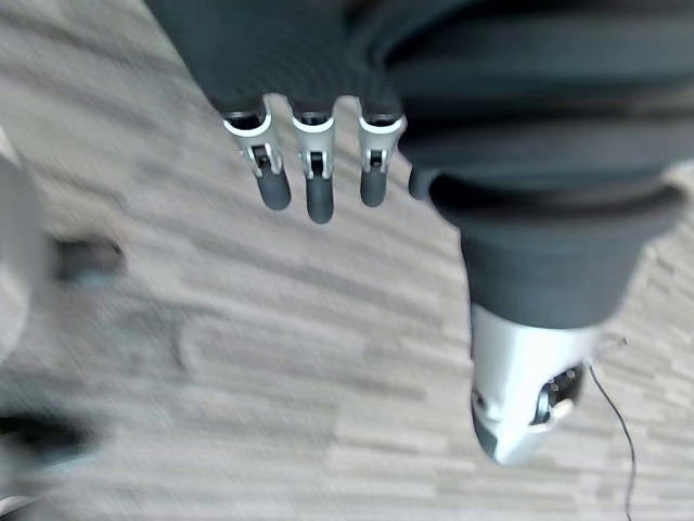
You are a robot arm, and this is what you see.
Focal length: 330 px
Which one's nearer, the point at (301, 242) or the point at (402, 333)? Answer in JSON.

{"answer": "point at (301, 242)"}

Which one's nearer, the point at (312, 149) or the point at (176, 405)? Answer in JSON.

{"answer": "point at (312, 149)"}

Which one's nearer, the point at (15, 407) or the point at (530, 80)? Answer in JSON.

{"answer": "point at (530, 80)"}

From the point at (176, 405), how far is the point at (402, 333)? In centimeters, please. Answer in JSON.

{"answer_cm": 44.3}

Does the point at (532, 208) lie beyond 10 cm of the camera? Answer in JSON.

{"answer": false}

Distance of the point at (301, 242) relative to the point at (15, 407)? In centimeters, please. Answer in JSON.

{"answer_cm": 48.7}

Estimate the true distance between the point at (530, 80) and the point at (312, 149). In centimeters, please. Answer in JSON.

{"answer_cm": 8.0}

